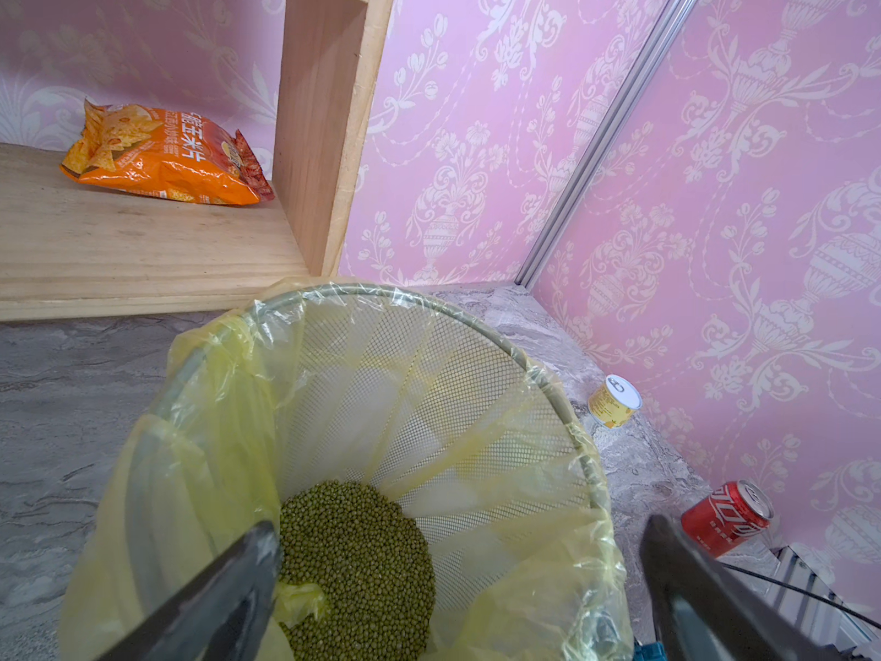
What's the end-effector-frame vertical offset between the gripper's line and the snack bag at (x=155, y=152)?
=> 68 mm up
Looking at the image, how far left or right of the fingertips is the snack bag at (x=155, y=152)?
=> 259 mm left
